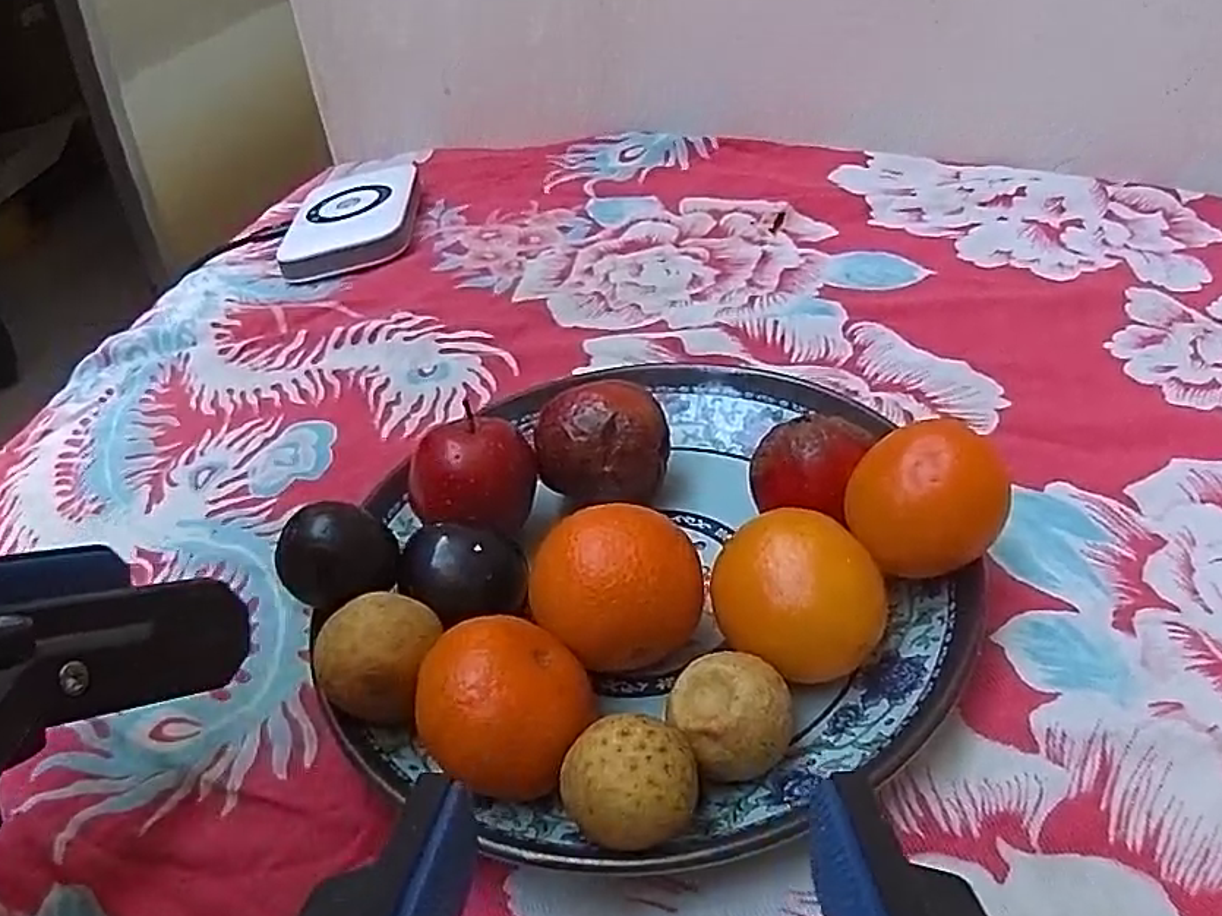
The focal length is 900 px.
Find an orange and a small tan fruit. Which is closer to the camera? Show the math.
Orange: pixel (795, 587), depth: about 16.5 cm
Small tan fruit: pixel (632, 785), depth: about 14.0 cm
Comparison: 14.0 < 16.5
Answer: small tan fruit
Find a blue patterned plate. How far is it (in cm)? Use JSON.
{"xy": [868, 719], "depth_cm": 16.9}
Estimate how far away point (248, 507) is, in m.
0.253
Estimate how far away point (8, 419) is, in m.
1.394
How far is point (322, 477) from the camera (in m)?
0.257
